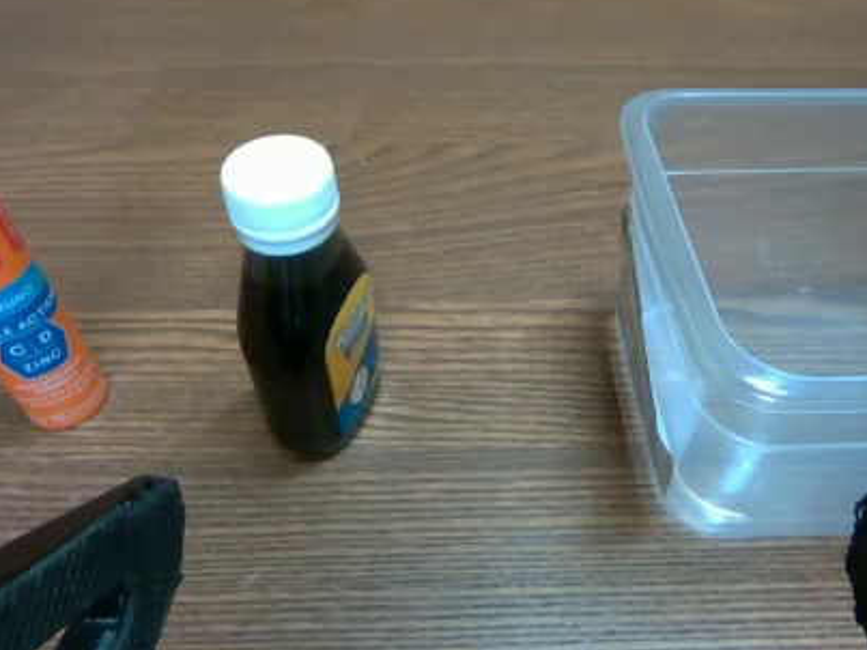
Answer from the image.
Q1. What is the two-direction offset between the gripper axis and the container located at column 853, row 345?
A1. right: 14.5 cm, down: 8.7 cm

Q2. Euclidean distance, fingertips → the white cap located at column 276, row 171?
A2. approximately 12.4 cm

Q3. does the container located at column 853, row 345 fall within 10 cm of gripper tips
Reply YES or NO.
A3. NO

